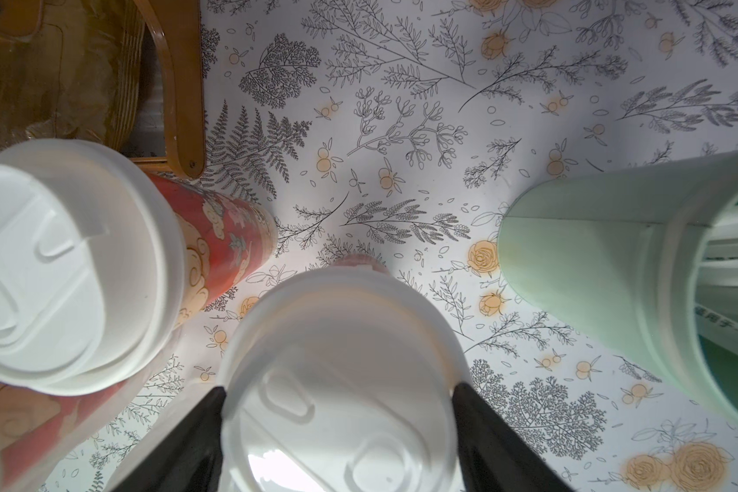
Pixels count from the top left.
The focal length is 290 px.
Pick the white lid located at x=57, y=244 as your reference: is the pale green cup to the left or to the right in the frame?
right
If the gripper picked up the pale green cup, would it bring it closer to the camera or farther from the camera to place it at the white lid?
closer
